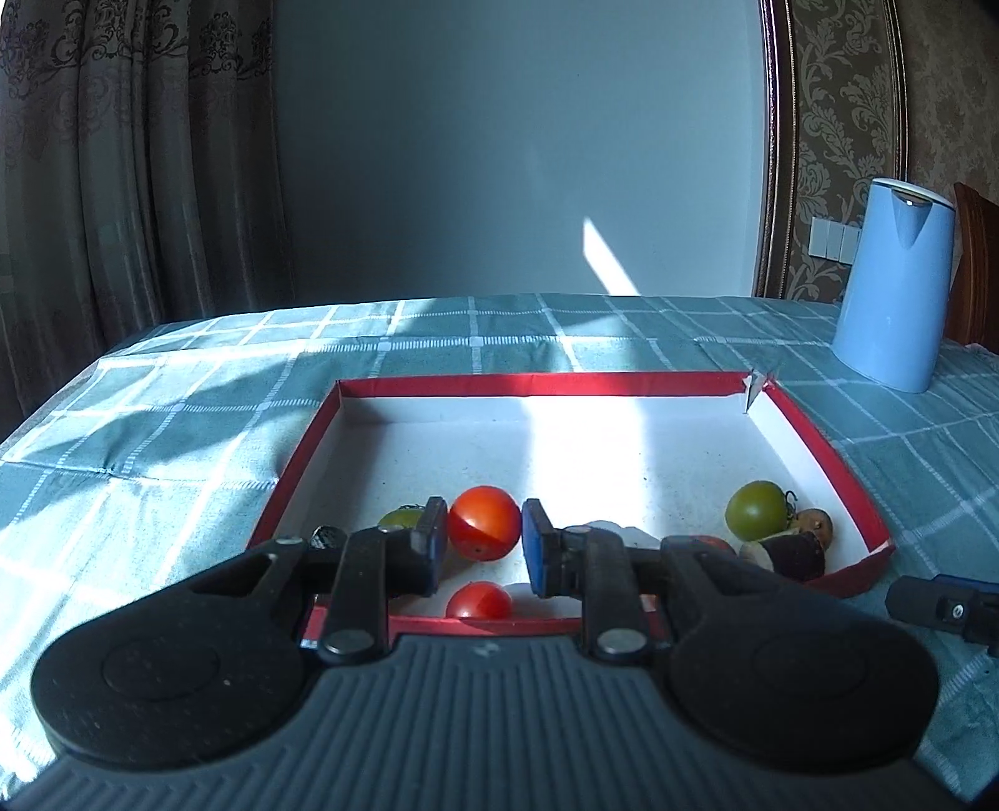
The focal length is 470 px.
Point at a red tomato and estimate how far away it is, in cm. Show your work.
Pixel: (484, 519)
Edges: (484, 485), (484, 561)
Size in pixels = 561 - 485 = 76 px
True size ≈ 2.5 cm
Distance = focal length * true size / size in pixels = 470 * 2.5 / 76 = 15.5 cm
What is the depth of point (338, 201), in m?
1.09
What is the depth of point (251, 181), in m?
1.01
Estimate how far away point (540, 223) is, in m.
1.02
